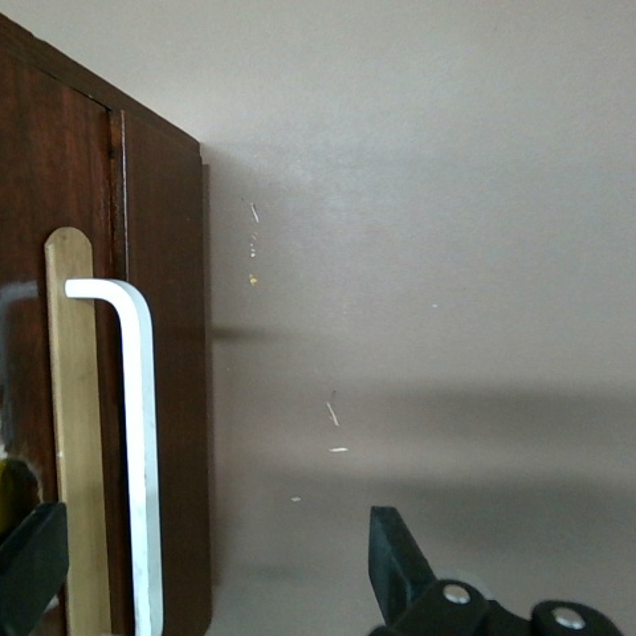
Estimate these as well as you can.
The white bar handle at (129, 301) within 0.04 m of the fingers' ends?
No
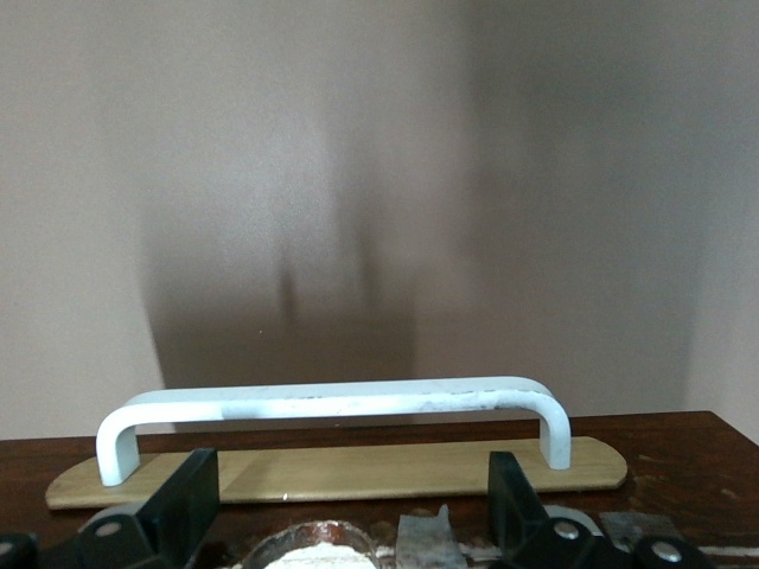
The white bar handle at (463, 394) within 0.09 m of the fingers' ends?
Yes
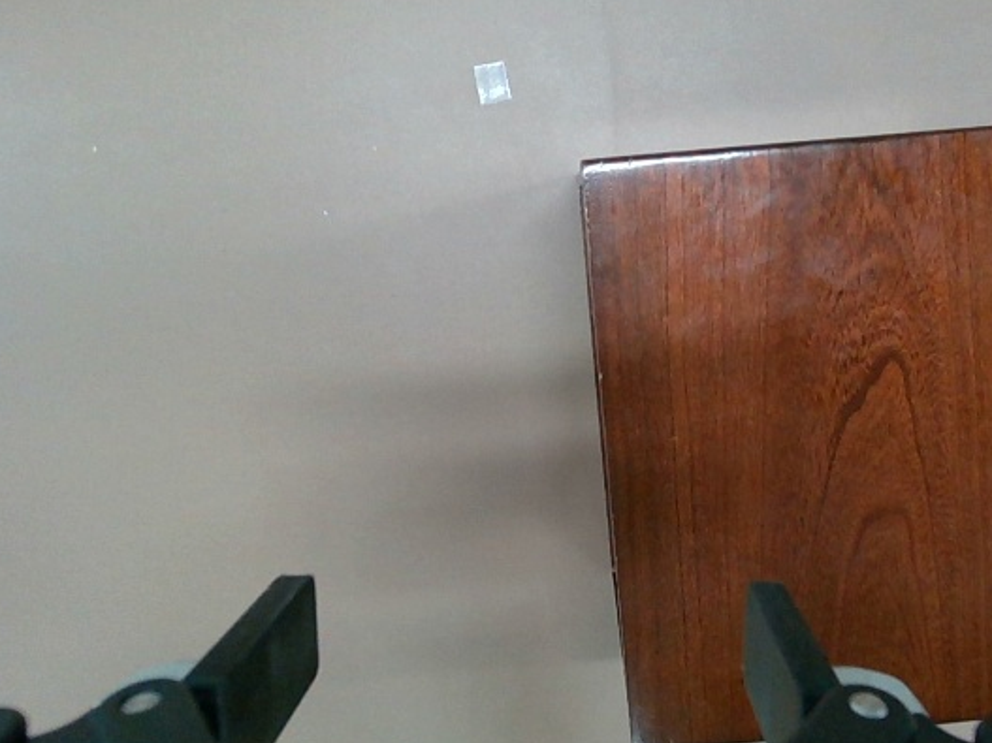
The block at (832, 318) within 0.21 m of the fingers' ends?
No
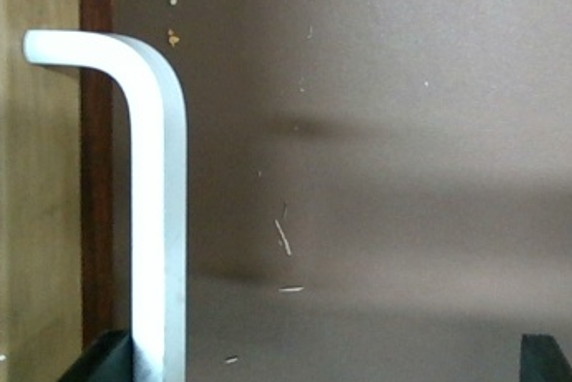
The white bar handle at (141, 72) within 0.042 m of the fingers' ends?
No
